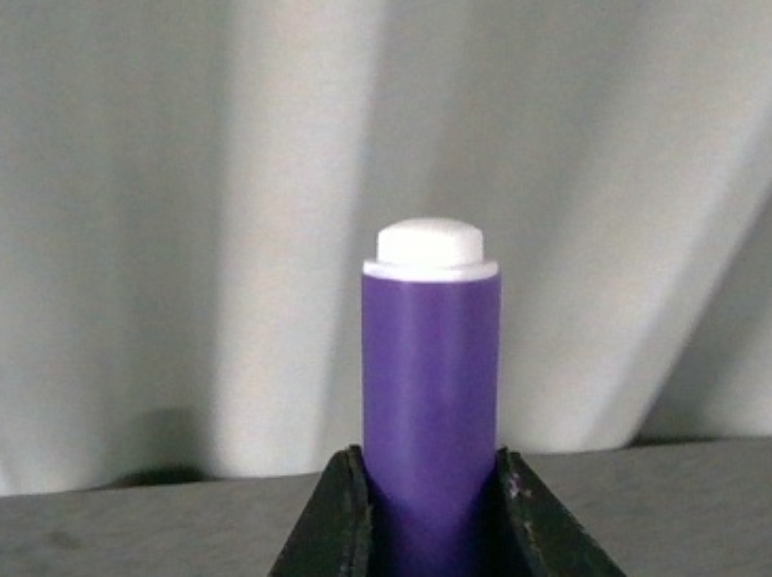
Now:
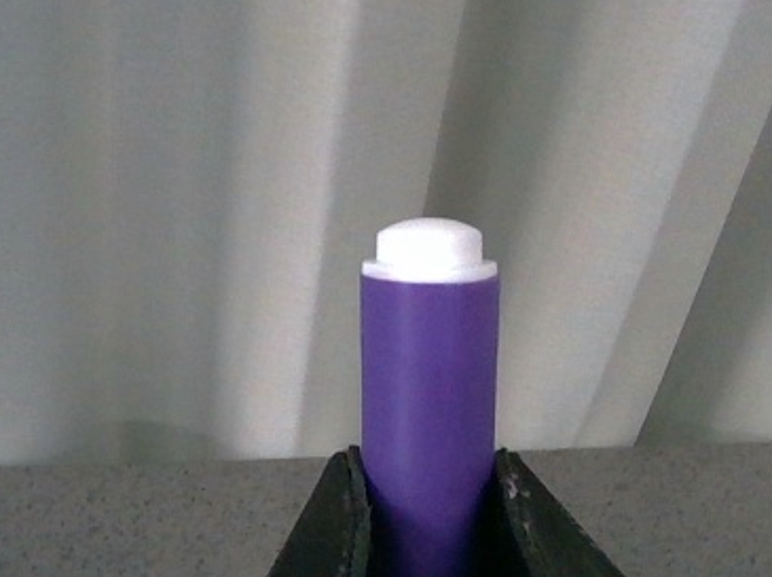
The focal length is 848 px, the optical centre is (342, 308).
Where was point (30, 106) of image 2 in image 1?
[430, 176]
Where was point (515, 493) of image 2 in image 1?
on the gripper
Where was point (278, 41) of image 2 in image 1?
[673, 96]
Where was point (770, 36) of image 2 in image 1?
out of view
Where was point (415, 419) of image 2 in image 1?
moved
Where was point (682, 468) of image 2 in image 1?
out of view
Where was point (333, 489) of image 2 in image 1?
on the gripper
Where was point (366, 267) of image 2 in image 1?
moved
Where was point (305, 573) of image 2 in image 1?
on the gripper
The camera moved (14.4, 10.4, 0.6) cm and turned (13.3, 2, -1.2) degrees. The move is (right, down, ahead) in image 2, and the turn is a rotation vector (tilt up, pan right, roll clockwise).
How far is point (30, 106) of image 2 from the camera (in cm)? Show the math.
In image 1: (430, 176)
Lens distortion: small
With the camera's turn undone = (430, 176) rotated by (-13.3, -2, 1.2) degrees = (400, 376)
Parallax in x = 400 − 30 = 370 px
Pixels from centre = 400 − 342 = 58 px
Depth = (focal length × move right − pixels from centre × move ahead) ÷ parallax = (848 × 14.4 − 58 × 0.6) ÷ 370 = (12211.2 − 34.8) ÷ 370 = 12176.4 ÷ 370 = 32.9 cm
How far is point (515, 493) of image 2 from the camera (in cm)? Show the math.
In image 1: it moves with the camera, so can't triangulate
Estimated depth ≈ 8.8 cm
